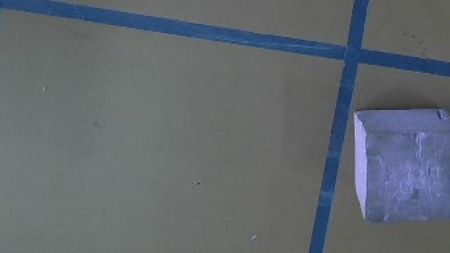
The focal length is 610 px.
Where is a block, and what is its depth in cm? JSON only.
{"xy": [408, 149], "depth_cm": 37.5}
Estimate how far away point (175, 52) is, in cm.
41.8
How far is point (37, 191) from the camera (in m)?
0.440
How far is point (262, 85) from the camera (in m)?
0.425
